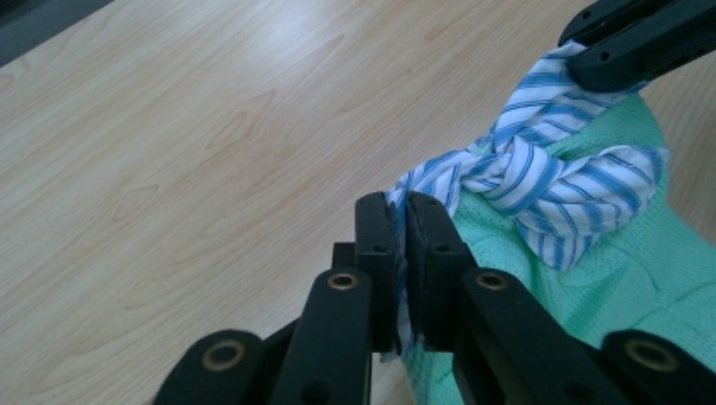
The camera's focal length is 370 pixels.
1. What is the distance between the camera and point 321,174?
Approx. 22.4 cm.
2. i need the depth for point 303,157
Approx. 23.0 cm.
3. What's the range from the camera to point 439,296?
Approx. 7.5 cm.
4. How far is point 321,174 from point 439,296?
Approx. 15.8 cm.
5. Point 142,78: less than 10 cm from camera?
No.
